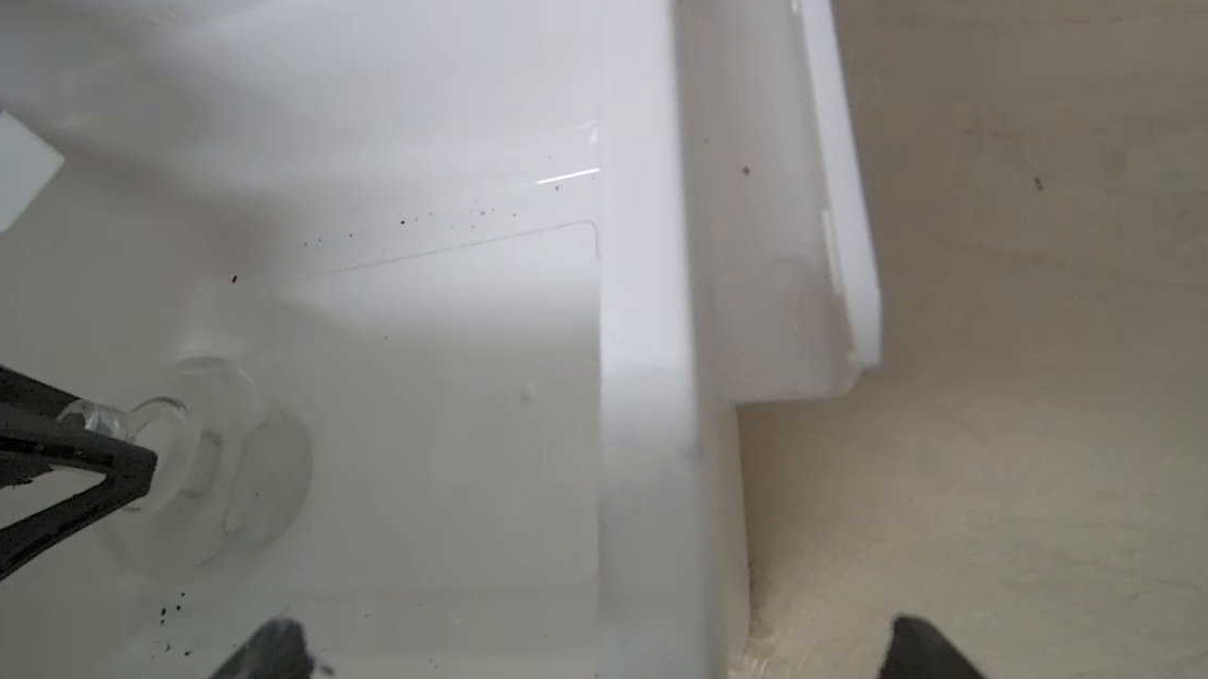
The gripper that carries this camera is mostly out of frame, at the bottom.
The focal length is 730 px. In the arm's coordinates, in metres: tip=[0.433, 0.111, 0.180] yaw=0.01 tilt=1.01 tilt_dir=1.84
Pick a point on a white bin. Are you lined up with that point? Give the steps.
White bin: at (460, 169)
Where the gripper would land if lowered vertically: (781, 671)
Gap right in the picture ~ -0.112 m
Gap up in the picture ~ 0.183 m
Picture right, in the arm's axes = (cos(yaw), sin(yaw)) = (cos(0.01), sin(0.01)) = (1.000, 0.010)
Picture up, in the arm's axes = (-sin(yaw), cos(yaw)) = (-0.010, 1.000)
Move = gap right * picture right + gap up * picture up = -0.112 * (1.000, 0.010) + 0.183 * (-0.010, 1.000) = (-0.114, 0.182) m
New position = tip + move = (0.433, 0.111) + (-0.114, 0.182) = (0.319, 0.293) m
Length of the move = sqrt((-0.114)**2 + 0.182**2) = 0.215 m
Lined up (within 0.02 m)? 0.215 >= 0.02, so no
